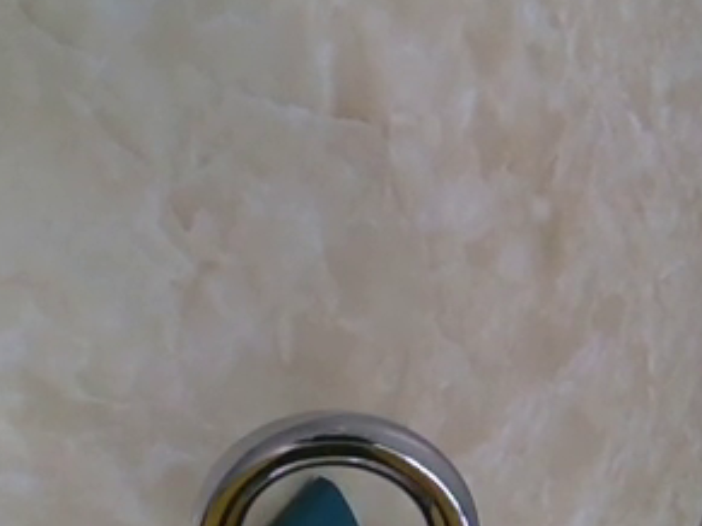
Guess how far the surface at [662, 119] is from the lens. 53.5 centimeters
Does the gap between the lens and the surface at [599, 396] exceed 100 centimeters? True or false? false
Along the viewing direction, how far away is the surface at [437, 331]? 41.7 centimeters
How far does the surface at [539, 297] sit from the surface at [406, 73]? 15.3 centimeters
